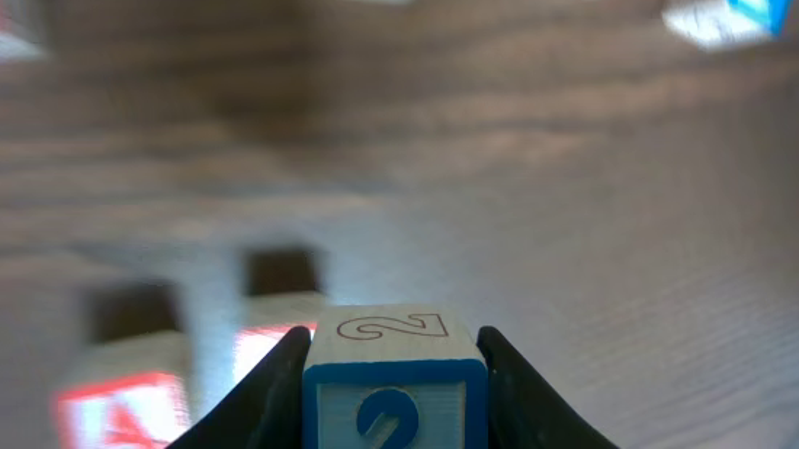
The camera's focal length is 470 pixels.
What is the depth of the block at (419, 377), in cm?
7.5
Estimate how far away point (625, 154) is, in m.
0.21
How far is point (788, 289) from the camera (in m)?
0.24
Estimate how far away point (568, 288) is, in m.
0.21
